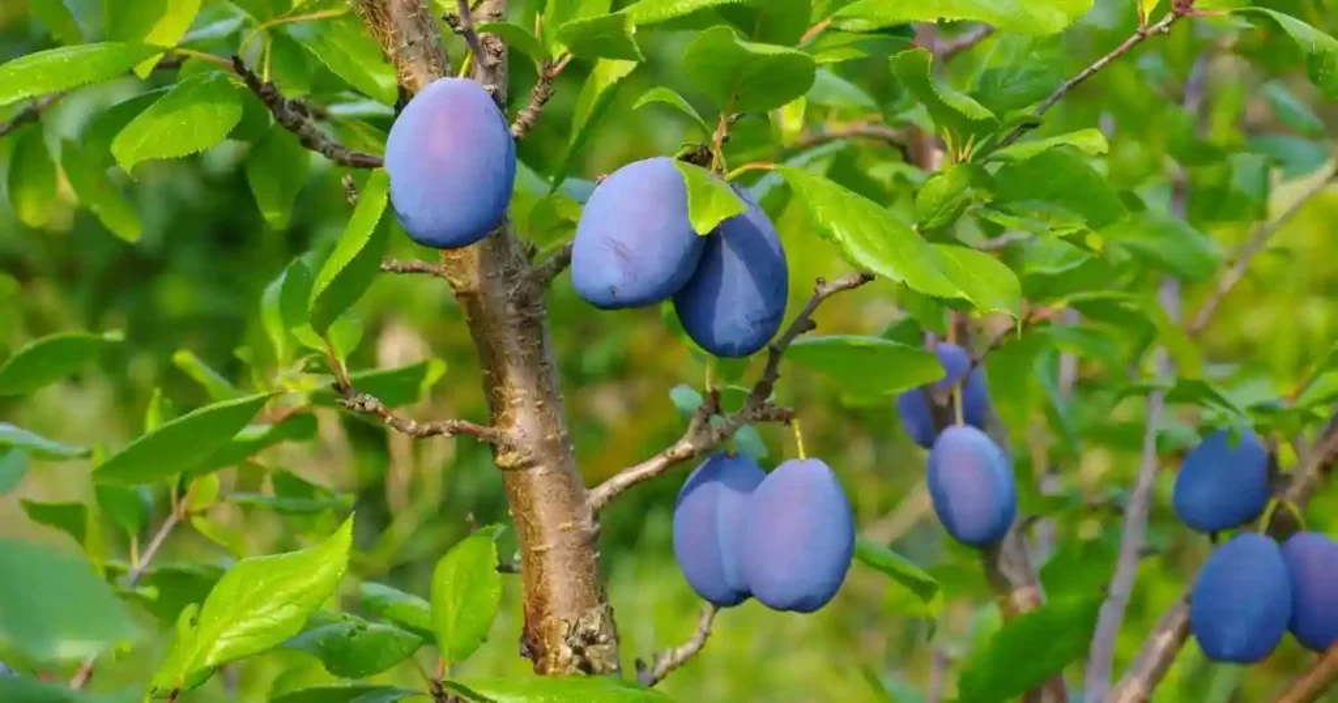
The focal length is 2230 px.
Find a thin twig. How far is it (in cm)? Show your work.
Pixel: (737, 418)
Edges: (593, 508), (872, 276)
Apparent span = √((872 − 593)² + (508 − 276)²) = 363 px
Physical span ≈ 10.3 cm
Distance from the camera = focal length × physical span ÷ apparent span = 2230 × 10.3 ÷ 363 = 63.3 cm
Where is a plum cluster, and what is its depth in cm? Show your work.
Pixel: (681, 259)
Edges: (586, 208), (783, 312)
Apparent span = √((783 − 586)² + (312 − 208)²) = 223 px
Physical span ≈ 5.8 cm
Distance from the camera = focal length × physical span ÷ apparent span = 2230 × 5.8 ÷ 223 = 58.0 cm
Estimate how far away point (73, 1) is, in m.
0.70
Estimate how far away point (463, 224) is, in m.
0.56
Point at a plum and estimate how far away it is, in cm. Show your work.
Pixel: (450, 165)
Edges: (447, 248), (454, 77)
Apparent span = √((454 − 447)² + (248 − 77)²) = 171 px
Physical span ≈ 4.3 cm
Distance from the camera = focal length × physical span ÷ apparent span = 2230 × 4.3 ÷ 171 = 56.1 cm
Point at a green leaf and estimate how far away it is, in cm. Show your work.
Pixel: (264, 603)
Edges: (156, 680), (352, 539)
Apparent span = √((352 − 156)² + (680 − 539)²) = 241 px
Physical span ≈ 5.7 cm
Distance from the camera = focal length × physical span ÷ apparent span = 2230 × 5.7 ÷ 241 = 52.7 cm
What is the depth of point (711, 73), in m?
0.55
